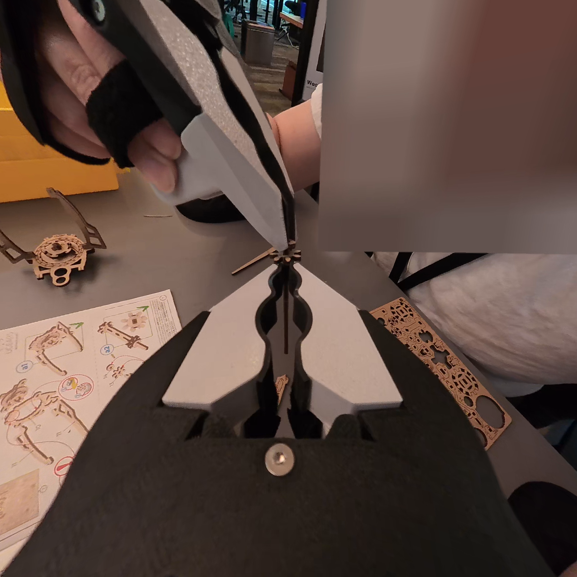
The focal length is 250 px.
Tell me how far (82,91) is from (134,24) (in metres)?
0.047

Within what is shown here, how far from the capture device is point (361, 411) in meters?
0.064

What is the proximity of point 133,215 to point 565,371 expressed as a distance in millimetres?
511

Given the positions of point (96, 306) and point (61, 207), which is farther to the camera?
point (61, 207)

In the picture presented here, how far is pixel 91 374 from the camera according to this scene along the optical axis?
20.6 centimetres

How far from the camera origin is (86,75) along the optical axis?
0.324ft

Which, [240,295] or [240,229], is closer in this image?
[240,295]

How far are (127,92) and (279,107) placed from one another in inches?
129.39

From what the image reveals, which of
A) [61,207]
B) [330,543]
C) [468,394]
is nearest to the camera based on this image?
[330,543]

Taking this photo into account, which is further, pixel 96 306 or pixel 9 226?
pixel 9 226

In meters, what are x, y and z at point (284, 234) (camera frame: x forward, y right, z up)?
(0.123, -0.002, 0.026)

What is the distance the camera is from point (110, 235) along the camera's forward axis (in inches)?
11.66

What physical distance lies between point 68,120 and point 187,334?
0.126 m

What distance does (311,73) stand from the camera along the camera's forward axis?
623 millimetres

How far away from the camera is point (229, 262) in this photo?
0.312 metres

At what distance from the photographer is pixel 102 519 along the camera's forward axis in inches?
1.71

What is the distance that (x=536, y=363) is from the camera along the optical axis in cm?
26.0

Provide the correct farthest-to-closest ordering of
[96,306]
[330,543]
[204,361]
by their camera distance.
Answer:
[96,306]
[204,361]
[330,543]

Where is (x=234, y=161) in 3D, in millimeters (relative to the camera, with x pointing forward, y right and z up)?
(101, -22, 51)

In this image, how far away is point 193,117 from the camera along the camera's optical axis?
0.294 feet

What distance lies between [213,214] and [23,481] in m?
0.293

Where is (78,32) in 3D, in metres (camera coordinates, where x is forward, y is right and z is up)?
(0.089, -0.075, 0.092)

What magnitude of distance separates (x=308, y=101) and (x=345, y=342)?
342 millimetres
